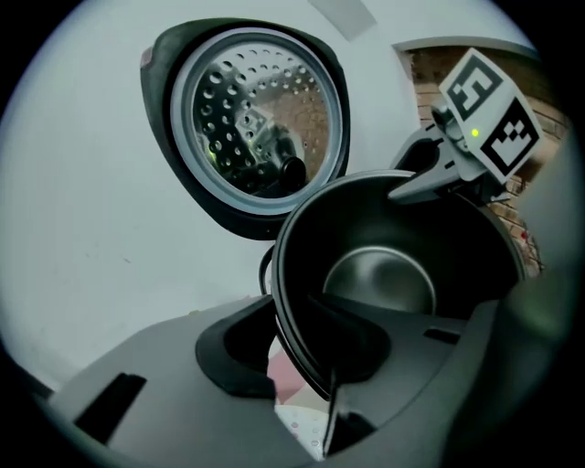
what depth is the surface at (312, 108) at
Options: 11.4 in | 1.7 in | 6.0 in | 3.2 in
6.0 in
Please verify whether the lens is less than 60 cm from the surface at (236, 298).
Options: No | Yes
Yes
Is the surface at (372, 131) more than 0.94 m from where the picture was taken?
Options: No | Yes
No
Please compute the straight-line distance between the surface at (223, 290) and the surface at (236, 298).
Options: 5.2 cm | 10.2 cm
5.2 cm
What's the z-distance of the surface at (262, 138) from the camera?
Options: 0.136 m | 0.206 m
0.136 m
